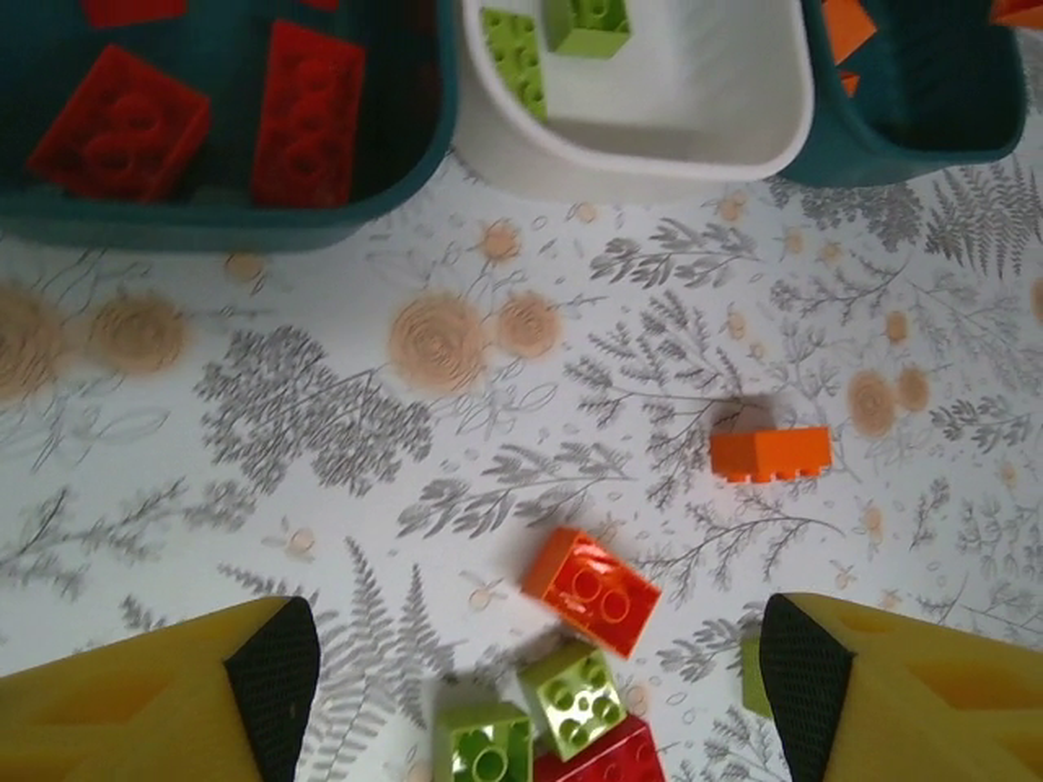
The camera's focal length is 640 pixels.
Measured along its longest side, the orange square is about 5.3 centimeters.
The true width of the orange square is 3.2 centimeters.
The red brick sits 24.7 centimeters from the camera.
